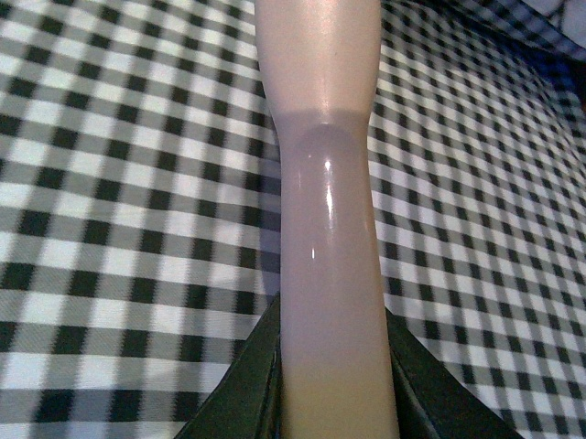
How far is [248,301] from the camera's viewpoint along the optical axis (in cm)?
14.7

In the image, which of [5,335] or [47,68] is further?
[47,68]

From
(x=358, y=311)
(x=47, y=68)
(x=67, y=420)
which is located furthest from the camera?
(x=47, y=68)

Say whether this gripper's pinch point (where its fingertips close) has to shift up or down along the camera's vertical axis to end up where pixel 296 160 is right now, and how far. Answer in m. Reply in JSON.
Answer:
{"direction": "up", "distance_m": 0.039}

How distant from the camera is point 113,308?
0.127m

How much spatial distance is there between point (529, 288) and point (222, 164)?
20.5cm

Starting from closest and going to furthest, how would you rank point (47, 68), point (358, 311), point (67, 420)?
point (358, 311) → point (67, 420) → point (47, 68)

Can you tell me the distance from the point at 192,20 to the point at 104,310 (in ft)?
0.533

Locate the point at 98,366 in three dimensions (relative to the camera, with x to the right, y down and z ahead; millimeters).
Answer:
(-64, 47, 118)

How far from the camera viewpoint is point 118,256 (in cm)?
13.5

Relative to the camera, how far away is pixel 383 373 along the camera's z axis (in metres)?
0.075

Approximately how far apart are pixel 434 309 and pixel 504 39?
1.031ft

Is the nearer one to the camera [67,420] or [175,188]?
[67,420]

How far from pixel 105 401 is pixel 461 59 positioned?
35.5 centimetres

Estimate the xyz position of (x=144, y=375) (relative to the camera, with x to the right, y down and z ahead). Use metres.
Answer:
(-0.050, 0.051, 0.122)

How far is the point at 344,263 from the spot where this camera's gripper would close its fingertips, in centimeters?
2.4

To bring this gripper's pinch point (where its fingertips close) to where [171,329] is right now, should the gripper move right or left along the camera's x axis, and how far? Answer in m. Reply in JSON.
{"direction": "left", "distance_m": 0.052}

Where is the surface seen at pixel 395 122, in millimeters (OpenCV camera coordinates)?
(68, -68, 242)

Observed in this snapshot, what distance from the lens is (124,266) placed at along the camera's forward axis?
0.441ft

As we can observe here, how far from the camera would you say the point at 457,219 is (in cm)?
22.7

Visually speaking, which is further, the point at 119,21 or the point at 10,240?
the point at 119,21

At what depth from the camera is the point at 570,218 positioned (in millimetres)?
290

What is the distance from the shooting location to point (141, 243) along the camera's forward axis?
0.140m

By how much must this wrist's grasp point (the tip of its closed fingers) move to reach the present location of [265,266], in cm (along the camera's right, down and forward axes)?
(-2.0, -0.4, 5.6)

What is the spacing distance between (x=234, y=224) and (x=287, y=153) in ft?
0.230

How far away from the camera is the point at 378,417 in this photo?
0.072m

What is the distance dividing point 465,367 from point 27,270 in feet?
0.640
